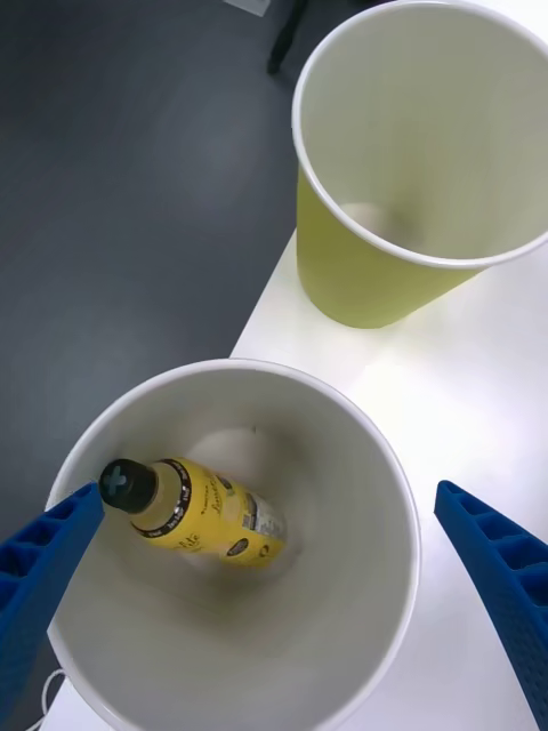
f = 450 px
How far is the plastic bottle at (x=187, y=514) from where the picture was taken? Round it. Reply in plain English.
Answer: 0.28 m or so.
Between the surface at (x=187, y=355) and the surface at (x=403, y=398), what's closest to the camera? Reply in plain English.
Answer: The surface at (x=403, y=398).
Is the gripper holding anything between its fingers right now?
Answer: No, the gripper's fingers are open and not holding anything.
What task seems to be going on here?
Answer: The gripper seems to be putting items into bins or taking them out.
how far away is the surface at (x=223, y=567) from the camera in this shot
Round it. Reply in plain English.
Answer: It's roughly 0.43 m from the lens.
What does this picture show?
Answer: A blue two-fingered gripper is over a white bin with a yellow, dark-capped bottle lying in it, next to an empty yellow-green bin on a white surface.
does the gray bin at (x=388, y=641) sit closer to the lens than the surface at (x=115, y=168) does
Write 1 for yes and 0 for no.
Answer: 1
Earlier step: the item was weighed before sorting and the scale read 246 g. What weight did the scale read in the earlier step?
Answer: The scale read 246 g.
